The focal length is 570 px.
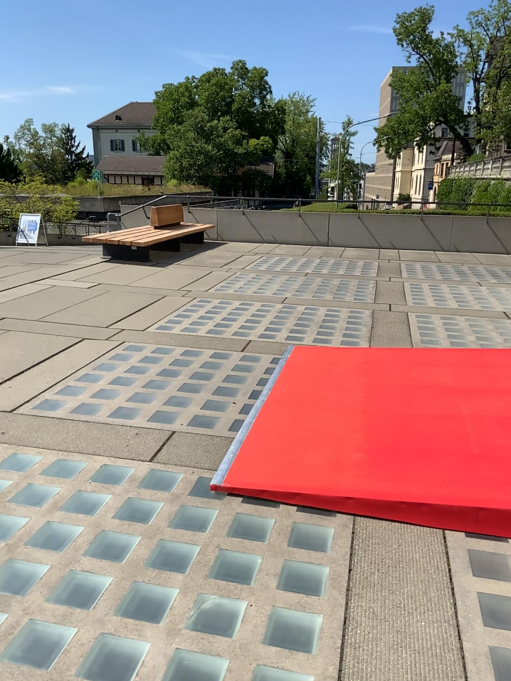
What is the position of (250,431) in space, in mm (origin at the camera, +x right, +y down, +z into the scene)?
(-26, 593, 3420)

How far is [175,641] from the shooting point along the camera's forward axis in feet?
6.29

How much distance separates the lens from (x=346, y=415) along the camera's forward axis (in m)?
3.58

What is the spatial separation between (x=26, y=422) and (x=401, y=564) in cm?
242

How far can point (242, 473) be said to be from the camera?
9.63 ft

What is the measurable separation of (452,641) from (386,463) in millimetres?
1080

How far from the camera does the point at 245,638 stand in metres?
1.93

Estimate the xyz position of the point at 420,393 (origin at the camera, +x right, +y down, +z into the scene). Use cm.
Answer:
(113, 41, 384)

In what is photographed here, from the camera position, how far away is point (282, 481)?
281cm

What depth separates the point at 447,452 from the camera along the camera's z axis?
3.01m

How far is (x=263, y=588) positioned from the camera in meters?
2.17

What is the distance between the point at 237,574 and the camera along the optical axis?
2256 mm

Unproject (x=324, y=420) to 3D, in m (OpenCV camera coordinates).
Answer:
(0.44, 0.54, 3.52)

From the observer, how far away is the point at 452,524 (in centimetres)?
251

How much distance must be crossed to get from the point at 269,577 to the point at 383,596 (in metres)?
0.44
